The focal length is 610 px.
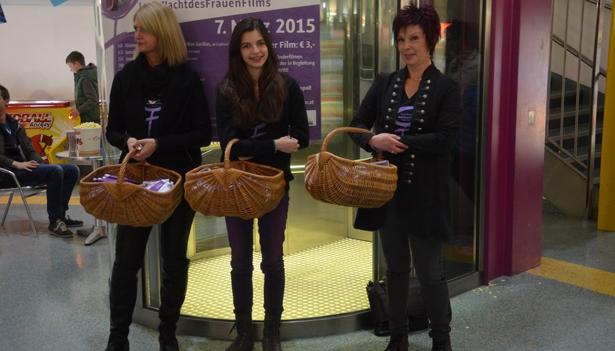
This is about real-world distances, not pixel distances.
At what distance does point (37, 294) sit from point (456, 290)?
275 centimetres

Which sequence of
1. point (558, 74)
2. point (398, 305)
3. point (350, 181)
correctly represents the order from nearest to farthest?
point (350, 181), point (398, 305), point (558, 74)

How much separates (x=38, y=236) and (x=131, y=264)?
10.4ft

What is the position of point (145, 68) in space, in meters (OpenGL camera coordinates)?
(-0.76, 0.50, -2.85)

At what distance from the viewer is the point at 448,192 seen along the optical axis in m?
2.75

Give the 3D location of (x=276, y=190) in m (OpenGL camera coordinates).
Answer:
(-0.13, -0.06, -2.56)

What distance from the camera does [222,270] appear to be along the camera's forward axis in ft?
11.8

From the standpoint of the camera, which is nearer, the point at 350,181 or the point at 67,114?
the point at 350,181

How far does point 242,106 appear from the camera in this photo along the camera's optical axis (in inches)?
108

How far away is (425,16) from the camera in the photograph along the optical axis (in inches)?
104

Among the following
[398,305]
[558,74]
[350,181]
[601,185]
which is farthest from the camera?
[558,74]

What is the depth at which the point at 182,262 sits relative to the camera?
296 centimetres

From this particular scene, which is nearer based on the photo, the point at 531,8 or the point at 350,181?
the point at 350,181

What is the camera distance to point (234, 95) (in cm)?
275

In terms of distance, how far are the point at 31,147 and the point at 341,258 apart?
11.7 ft

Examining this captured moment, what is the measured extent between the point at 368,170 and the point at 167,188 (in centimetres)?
86

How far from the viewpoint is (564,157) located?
255 inches

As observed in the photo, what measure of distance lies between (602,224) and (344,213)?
3.06 metres

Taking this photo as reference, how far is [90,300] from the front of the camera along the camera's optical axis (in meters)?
3.92

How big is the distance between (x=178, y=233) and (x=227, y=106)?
2.17 feet

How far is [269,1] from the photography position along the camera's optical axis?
3.01 m

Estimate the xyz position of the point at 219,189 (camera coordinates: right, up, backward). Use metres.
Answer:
(-0.36, -0.06, -2.47)

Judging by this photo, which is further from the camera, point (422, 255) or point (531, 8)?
point (531, 8)
